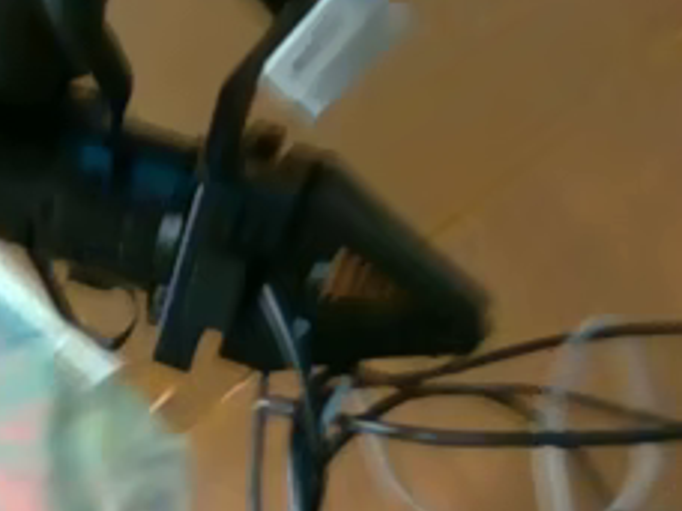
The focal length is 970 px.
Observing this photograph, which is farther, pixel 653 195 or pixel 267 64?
pixel 653 195

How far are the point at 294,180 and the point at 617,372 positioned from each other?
43.2 cm

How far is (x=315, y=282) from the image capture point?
318 millimetres

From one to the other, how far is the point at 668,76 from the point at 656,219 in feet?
0.71

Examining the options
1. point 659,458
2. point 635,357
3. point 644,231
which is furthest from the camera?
point 644,231

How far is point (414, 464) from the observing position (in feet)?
2.45

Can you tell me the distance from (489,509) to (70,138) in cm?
44.2

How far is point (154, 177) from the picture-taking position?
317 mm

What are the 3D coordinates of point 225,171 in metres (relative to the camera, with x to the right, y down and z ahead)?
(-0.037, -0.026, 0.303)

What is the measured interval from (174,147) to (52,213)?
0.05 meters

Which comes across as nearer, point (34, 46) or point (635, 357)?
point (34, 46)

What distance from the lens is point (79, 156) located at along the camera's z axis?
316mm

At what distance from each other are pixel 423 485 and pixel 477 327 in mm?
415

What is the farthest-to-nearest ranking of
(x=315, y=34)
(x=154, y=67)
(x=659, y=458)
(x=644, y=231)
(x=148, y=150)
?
(x=154, y=67) > (x=644, y=231) > (x=659, y=458) > (x=148, y=150) > (x=315, y=34)

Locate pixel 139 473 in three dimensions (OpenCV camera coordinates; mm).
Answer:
(-236, 255, 1100)

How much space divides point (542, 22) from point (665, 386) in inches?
17.58

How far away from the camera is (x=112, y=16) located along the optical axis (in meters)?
0.91

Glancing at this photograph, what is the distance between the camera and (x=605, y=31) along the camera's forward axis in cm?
98.7

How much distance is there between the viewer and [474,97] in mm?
991

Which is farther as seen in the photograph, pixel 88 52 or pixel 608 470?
pixel 608 470

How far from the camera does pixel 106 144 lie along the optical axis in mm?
320

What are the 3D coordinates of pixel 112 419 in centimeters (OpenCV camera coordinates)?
(-26.1, 18.7, 107.1)

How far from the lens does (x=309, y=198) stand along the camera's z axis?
310 mm
